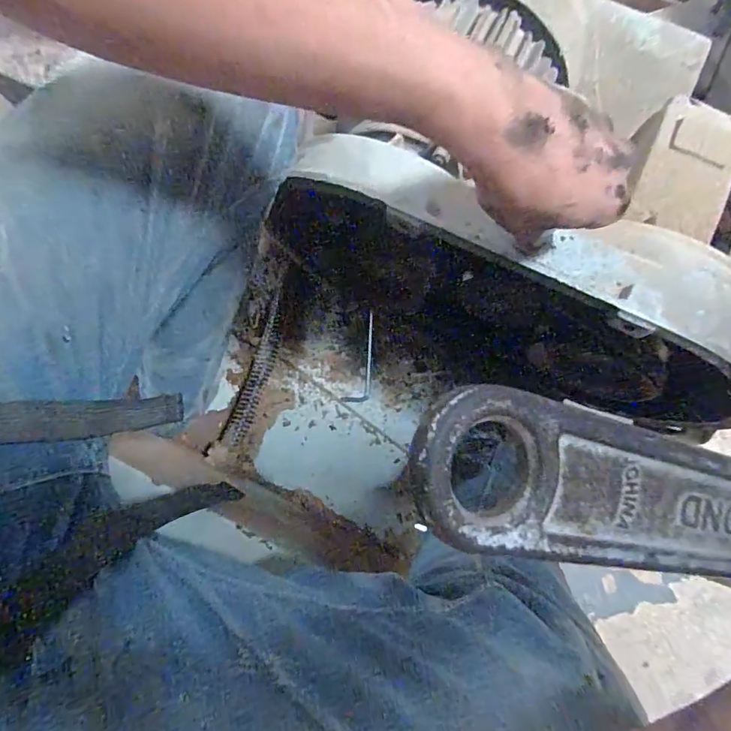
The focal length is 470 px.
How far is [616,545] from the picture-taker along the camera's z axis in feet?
0.394

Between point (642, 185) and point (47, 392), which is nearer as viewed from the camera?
point (47, 392)

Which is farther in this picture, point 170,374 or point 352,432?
point 352,432

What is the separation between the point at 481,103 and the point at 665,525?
175 mm

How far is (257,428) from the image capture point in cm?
62.5

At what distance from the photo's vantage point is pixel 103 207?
285mm

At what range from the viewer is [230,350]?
25.04 inches

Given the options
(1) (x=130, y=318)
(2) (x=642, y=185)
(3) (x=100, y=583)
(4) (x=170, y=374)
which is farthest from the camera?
(4) (x=170, y=374)

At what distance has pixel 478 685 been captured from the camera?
0.181 m

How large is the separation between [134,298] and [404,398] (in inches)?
15.44

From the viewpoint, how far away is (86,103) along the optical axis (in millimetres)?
277

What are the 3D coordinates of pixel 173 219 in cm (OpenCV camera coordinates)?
(-12.4, -9.5, 30.8)

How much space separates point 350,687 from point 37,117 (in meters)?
0.339

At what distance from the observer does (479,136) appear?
21.1 centimetres

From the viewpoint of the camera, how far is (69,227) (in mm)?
277

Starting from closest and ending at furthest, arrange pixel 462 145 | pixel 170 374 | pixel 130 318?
pixel 462 145, pixel 130 318, pixel 170 374

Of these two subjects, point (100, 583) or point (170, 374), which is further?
point (170, 374)

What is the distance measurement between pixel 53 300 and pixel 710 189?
517 mm

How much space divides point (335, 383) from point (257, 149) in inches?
14.26

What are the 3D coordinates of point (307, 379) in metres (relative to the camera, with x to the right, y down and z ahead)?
(-0.078, 0.019, 0.637)

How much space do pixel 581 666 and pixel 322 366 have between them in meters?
0.484

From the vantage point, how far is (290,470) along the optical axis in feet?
2.025

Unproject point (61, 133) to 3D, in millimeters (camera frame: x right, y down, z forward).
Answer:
(-176, -134, 275)
